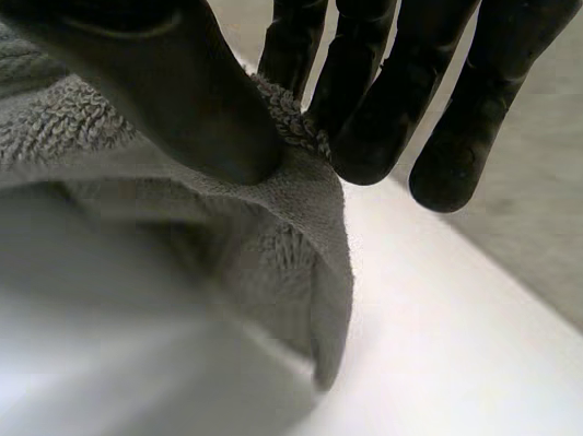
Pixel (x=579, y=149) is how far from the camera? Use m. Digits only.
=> 0.532
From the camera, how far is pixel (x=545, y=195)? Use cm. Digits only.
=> 56.4
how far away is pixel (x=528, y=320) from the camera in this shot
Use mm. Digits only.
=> 518
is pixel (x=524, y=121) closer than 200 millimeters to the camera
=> No.
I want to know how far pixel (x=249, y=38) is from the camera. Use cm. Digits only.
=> 78.1
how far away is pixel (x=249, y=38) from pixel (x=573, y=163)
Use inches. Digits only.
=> 22.2
